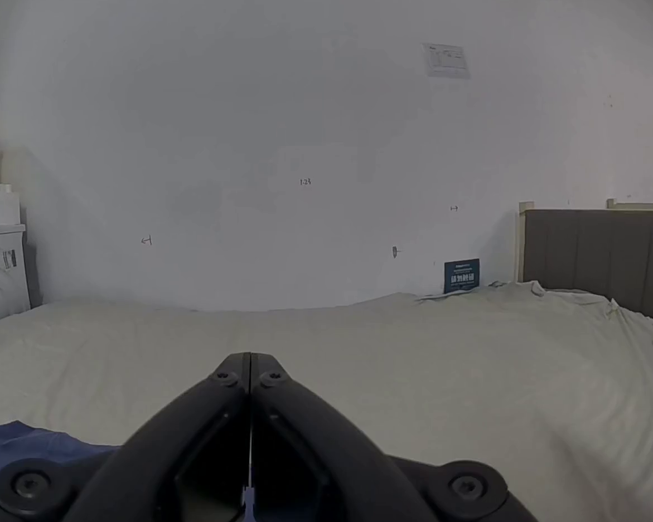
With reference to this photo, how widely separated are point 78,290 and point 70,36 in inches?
49.37

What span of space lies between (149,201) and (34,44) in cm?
116.8

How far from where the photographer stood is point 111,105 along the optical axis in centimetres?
98.5

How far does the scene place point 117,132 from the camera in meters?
1.012

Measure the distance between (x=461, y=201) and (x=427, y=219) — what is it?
17.6 cm

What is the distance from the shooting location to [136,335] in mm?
787

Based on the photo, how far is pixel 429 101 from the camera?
117.1 centimetres

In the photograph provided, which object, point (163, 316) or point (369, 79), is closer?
point (163, 316)

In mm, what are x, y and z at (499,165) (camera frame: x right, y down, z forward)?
(792, -385, 1256)

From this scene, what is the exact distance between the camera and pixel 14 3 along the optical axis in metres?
0.722

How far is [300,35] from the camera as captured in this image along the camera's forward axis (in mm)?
1052

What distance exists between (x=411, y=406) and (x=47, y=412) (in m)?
0.650

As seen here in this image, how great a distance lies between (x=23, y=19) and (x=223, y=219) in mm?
1702

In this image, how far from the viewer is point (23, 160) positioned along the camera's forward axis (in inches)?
37.43

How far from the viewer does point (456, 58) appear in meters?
1.158

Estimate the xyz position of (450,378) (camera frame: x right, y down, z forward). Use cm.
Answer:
(26.1, 24.2, 60.6)

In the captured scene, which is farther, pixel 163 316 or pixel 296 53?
pixel 296 53

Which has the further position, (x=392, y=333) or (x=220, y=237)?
(x=220, y=237)

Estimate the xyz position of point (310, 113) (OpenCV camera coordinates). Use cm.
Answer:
(-4.4, -55.7, 111.3)

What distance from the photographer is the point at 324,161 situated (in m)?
1.150

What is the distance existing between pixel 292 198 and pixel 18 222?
4.071ft
